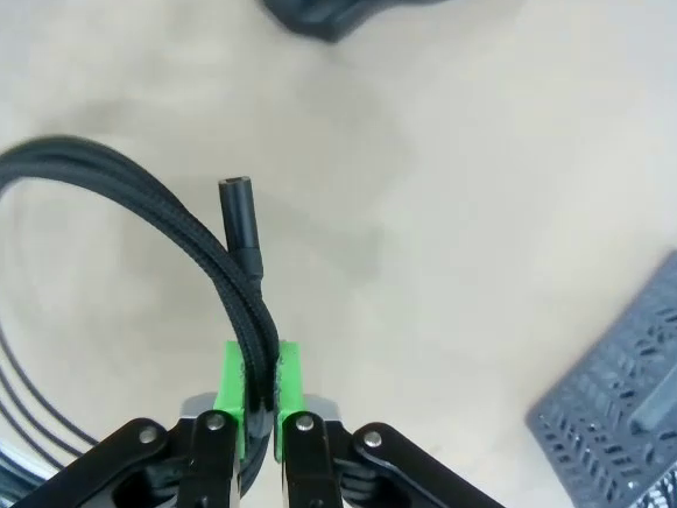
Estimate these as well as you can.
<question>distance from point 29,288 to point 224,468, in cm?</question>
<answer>That's roughly 19.4 centimeters.</answer>
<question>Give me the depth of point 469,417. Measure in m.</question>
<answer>Depth: 0.293 meters.</answer>
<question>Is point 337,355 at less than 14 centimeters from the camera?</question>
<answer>nope</answer>
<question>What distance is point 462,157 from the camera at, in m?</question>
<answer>I'd say 0.215 meters.</answer>
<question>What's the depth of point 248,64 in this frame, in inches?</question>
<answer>That's 7.1 inches.</answer>
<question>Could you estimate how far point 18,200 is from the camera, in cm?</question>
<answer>The camera is 18.1 centimeters from point 18,200.</answer>
